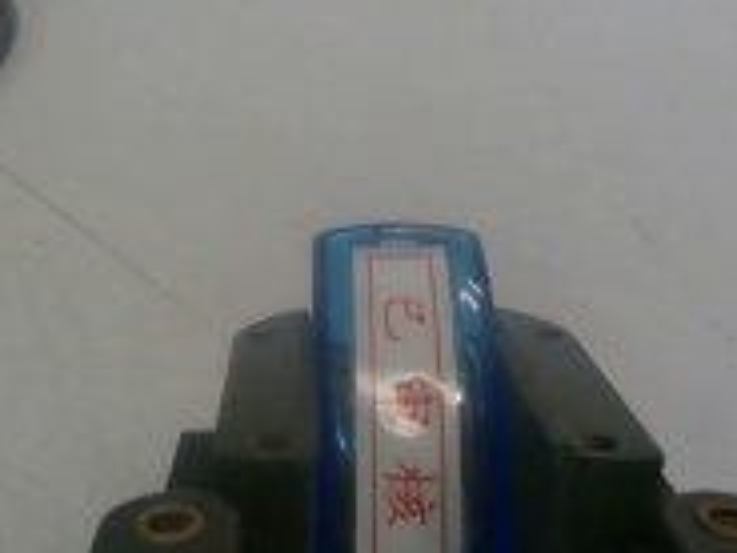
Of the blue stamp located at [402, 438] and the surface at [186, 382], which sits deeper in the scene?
The surface at [186, 382] lies farther out.
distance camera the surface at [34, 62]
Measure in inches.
The depth is 9.5 inches.
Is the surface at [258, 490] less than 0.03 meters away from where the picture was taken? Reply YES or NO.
NO
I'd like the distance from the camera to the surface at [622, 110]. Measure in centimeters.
23.4 centimeters from the camera.
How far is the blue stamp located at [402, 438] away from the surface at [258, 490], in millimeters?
That's roughly 20 millimeters.
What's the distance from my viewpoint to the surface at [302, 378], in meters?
Its depth is about 0.090 meters.
